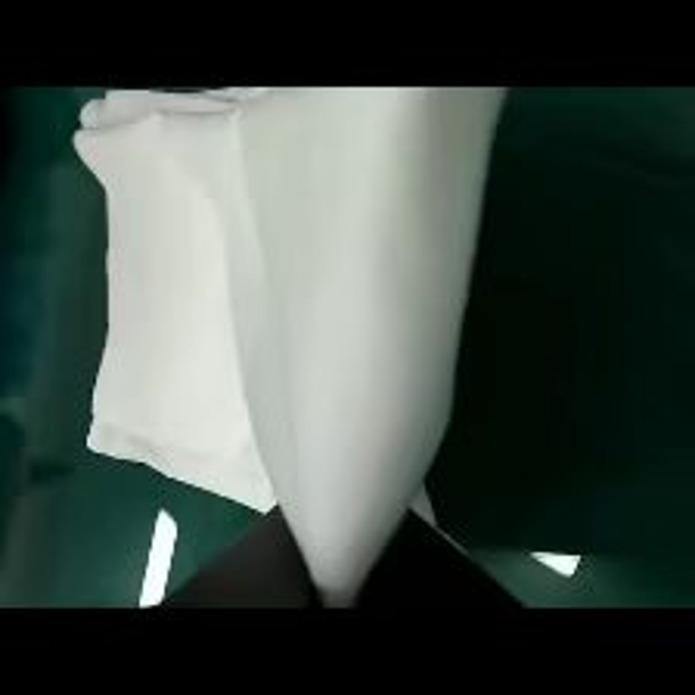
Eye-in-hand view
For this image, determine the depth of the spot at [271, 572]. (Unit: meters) The depth is 0.114 metres.
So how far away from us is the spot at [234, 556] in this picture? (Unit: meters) Maybe 0.119 metres.
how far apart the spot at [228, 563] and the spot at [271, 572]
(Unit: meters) ~0.008 metres
